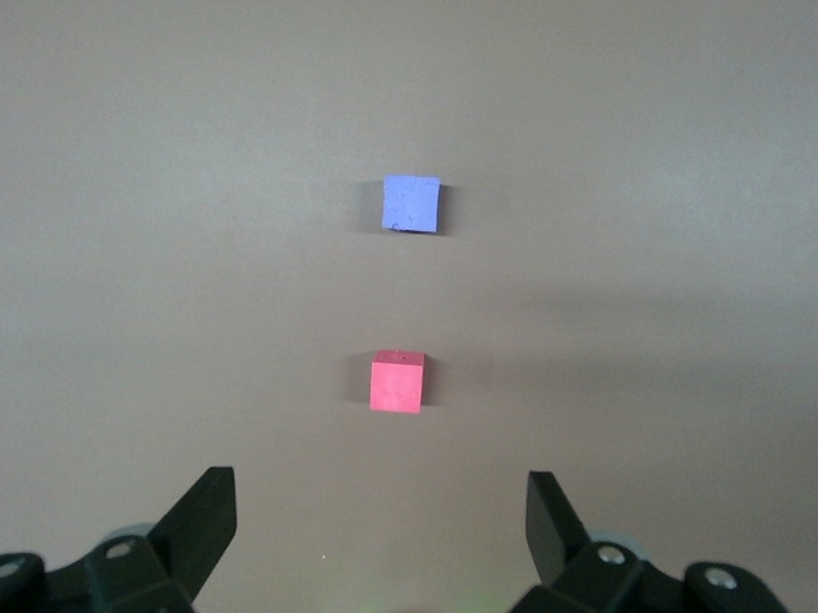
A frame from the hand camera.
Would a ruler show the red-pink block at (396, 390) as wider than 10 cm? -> Nope.
